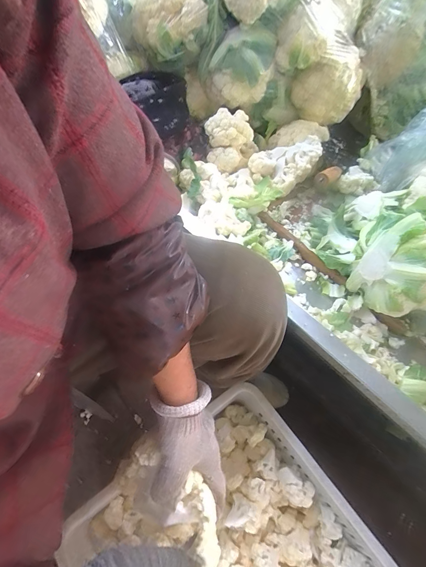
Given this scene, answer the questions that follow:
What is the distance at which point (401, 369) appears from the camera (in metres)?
0.455

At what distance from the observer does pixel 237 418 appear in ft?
1.846

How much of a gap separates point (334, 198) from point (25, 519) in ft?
2.256

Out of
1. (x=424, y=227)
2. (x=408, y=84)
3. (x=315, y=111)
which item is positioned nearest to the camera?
(x=424, y=227)

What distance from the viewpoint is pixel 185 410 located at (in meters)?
0.335

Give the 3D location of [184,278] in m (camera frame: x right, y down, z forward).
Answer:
(-0.029, -0.006, 0.306)

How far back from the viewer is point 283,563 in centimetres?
43.1

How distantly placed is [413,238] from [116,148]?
0.398m

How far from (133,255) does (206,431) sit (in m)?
0.227

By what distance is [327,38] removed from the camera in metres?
0.470

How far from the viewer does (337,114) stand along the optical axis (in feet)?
2.003

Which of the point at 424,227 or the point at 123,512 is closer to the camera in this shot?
the point at 424,227

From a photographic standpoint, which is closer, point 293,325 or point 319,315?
point 293,325

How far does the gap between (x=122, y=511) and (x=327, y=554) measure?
0.314 meters

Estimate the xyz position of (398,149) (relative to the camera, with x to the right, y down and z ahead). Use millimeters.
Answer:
(347, -252, 552)

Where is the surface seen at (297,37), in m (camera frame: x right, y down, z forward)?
(0.141, -0.413, 0.490)

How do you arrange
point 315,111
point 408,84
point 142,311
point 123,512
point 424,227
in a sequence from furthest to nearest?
1. point 315,111
2. point 408,84
3. point 123,512
4. point 424,227
5. point 142,311

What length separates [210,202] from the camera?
584 millimetres

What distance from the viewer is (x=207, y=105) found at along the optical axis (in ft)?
2.165

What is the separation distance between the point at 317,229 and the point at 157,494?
1.641 ft

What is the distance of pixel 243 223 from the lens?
1.880 feet

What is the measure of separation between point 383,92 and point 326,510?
73.7cm

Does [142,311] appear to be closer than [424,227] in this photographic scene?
Yes
